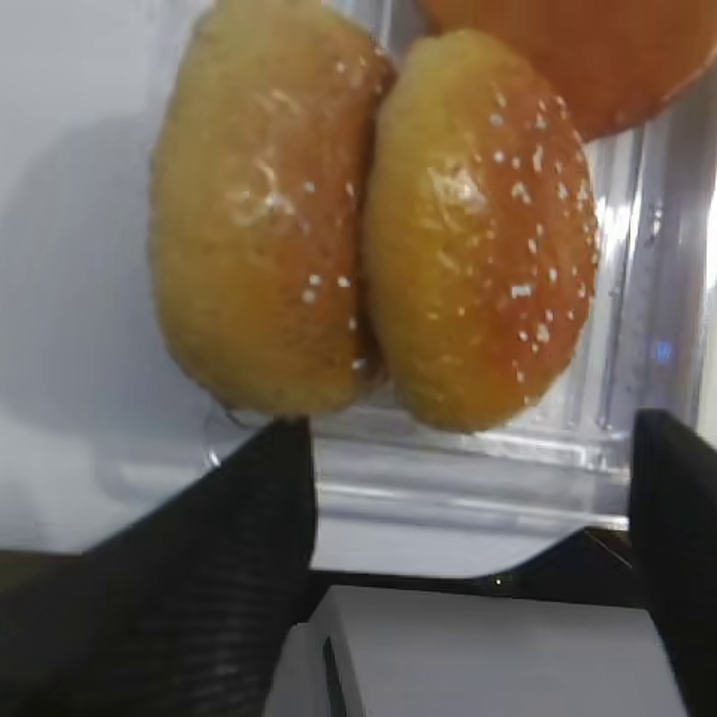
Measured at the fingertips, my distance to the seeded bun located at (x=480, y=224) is 2.2 inches.
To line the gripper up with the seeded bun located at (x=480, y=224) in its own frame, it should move 0.1 inches to the right and 1.4 inches up.
